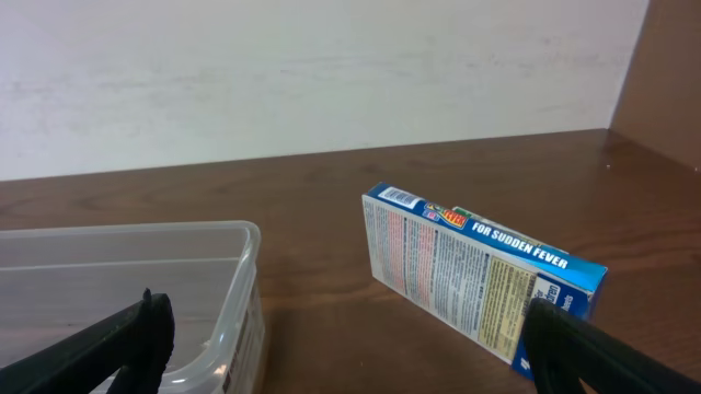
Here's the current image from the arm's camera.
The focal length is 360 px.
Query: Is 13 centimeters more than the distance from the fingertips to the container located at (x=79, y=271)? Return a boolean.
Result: False
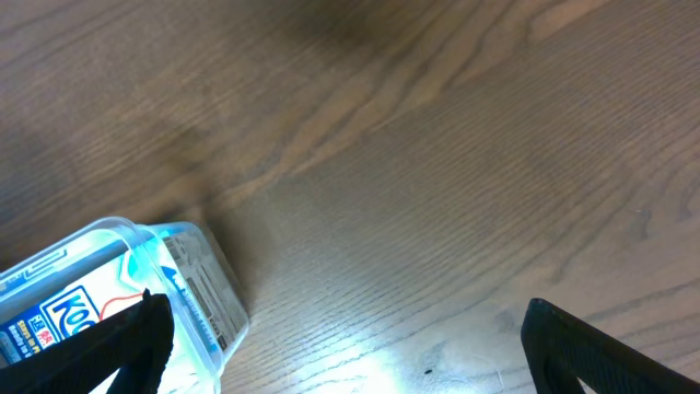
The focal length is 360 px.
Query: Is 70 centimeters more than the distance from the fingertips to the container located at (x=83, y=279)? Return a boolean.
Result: True
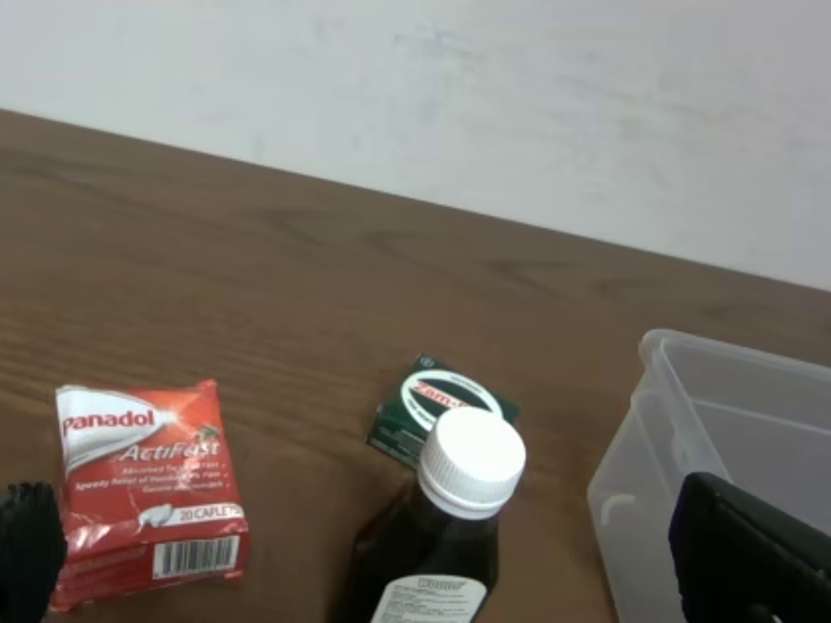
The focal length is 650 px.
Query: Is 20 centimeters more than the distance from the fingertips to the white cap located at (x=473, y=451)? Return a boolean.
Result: True
